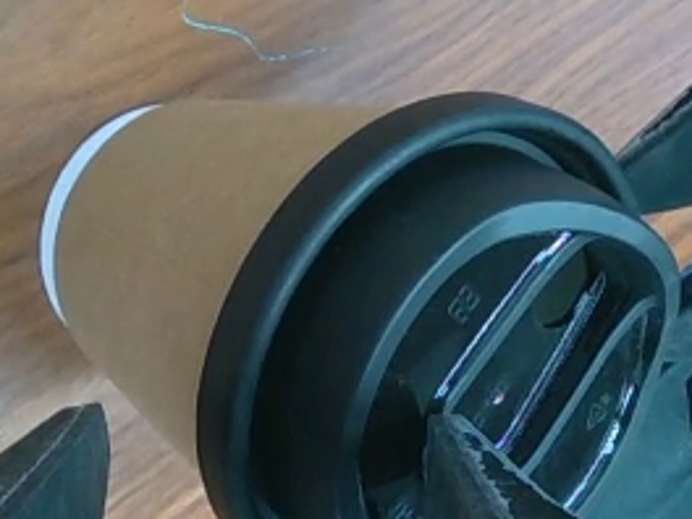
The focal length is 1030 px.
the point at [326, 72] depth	25.7 centimetres
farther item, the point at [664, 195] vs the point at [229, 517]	the point at [664, 195]
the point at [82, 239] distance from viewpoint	19.2 centimetres
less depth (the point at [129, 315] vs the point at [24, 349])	the point at [129, 315]
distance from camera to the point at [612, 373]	17.2 centimetres
